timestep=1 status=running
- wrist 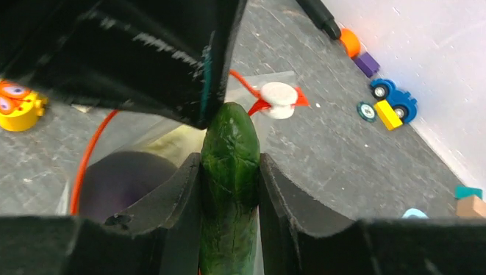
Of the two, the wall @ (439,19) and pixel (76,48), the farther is the wall @ (439,19).
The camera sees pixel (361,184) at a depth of 46.5 cm.
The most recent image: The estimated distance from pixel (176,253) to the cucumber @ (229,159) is 5.7 cm.
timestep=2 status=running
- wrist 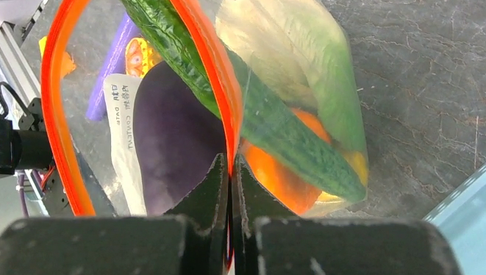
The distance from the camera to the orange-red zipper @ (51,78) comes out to 16.7 cm.
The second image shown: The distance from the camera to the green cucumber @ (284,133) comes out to 17.6 cm.
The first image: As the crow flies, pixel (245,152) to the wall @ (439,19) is 51.6 cm.
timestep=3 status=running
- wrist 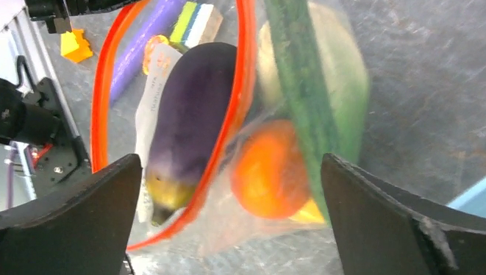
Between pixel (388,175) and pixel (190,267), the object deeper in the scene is pixel (190,267).
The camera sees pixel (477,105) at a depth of 31.7 cm.
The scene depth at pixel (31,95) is 55.2 cm.
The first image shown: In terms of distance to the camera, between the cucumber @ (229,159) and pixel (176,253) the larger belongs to the cucumber @ (229,159).
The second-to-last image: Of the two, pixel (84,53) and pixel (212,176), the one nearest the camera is pixel (212,176).
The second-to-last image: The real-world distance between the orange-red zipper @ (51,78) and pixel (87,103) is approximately 36.3 cm.
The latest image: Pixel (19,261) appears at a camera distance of 6.5 cm.
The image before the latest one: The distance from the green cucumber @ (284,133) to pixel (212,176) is 7.5 cm.
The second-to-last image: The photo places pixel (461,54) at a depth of 28.9 cm.
